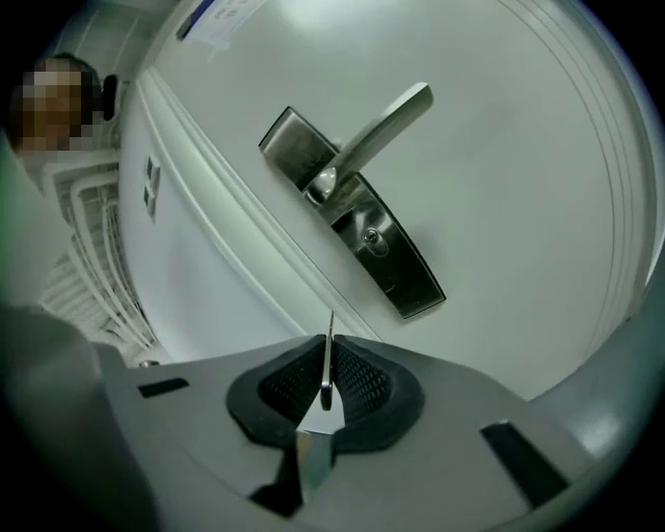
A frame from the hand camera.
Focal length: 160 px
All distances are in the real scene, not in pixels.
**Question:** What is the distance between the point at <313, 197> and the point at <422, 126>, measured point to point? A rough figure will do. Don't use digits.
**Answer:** Six inches.

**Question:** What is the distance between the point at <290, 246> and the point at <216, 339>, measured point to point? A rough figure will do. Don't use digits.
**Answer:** Twenty-three inches.

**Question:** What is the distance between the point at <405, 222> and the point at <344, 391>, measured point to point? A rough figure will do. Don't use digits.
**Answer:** Seven inches.

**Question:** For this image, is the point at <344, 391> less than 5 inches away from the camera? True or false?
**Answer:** True.

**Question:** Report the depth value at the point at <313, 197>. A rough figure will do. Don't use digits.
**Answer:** Five inches.

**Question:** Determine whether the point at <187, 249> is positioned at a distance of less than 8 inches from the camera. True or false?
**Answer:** False.

